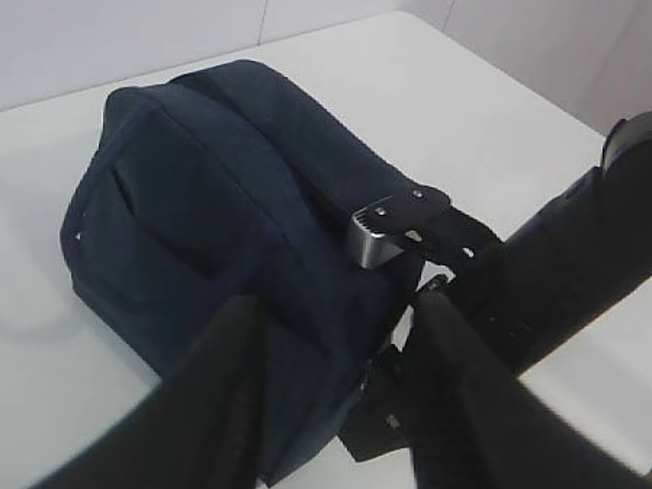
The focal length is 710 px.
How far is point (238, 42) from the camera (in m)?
0.795
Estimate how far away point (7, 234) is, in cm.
55.1
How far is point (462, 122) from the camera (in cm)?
83.1
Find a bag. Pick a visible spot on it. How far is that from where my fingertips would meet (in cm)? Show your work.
Where the fingertips would meet: at (340, 368), depth: about 12.0 cm
Bag: at (222, 187), depth: about 39.2 cm
Ahead = object depth - fingertip depth = 39.2 - 12.0 = 27.2 cm
Right of the fingertips: about -5.8 cm
Down from the fingertips: about -1.9 cm
Total distance = sqrt(ahead^2 + right^2 + down^2) = sqrt(27.2^2 + (-5.8)^2 + (-1.9)^2) = 27.9 cm
